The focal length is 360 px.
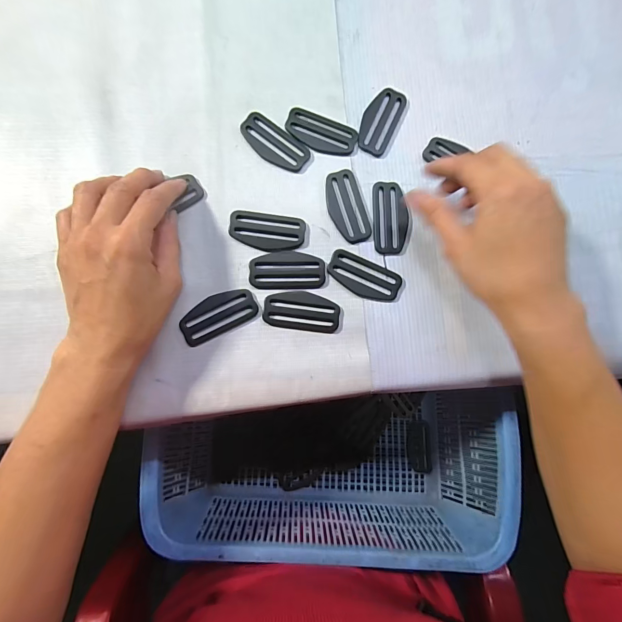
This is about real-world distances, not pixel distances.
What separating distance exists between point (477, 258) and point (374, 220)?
0.094 m

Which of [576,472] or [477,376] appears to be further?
[477,376]

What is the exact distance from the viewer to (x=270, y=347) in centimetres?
27.6

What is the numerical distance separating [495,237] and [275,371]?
0.576 ft

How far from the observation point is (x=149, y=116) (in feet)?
0.952

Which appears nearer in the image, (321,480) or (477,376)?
(477,376)

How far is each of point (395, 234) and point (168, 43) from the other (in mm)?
252

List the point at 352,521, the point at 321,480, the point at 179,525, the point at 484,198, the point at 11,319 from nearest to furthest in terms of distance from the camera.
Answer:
1. the point at 484,198
2. the point at 11,319
3. the point at 179,525
4. the point at 352,521
5. the point at 321,480

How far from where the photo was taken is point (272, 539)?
13.43 inches

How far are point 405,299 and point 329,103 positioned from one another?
0.580 feet

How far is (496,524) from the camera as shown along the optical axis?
34.8 centimetres

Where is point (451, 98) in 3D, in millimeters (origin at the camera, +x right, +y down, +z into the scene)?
(122, -186, 315)

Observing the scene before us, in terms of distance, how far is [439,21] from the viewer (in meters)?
0.323

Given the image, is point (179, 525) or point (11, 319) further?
point (179, 525)

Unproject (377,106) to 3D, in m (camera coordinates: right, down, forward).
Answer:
(0.056, -0.173, 0.304)

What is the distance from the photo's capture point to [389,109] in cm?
30.4

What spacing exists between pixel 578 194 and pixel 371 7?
244 millimetres

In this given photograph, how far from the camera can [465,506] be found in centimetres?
39.0

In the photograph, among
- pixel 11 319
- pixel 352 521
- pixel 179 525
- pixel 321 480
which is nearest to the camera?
pixel 11 319

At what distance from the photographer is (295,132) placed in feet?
0.968

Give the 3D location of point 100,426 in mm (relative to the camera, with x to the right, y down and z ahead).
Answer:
(-138, 75, 228)

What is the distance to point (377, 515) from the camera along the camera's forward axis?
39.7 centimetres

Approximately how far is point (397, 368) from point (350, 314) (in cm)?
5.7
